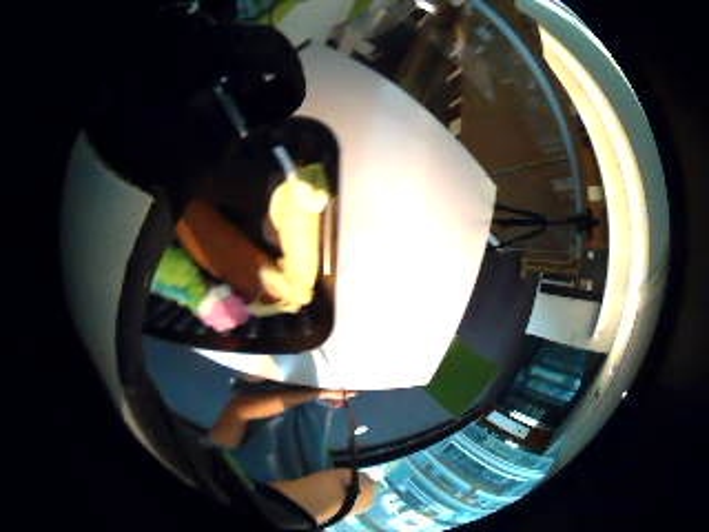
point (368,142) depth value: 32.9 cm
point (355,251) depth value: 34.5 cm
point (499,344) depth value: 200.7 cm
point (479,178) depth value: 47.7 cm
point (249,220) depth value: 23.3 cm
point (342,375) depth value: 36.2 cm
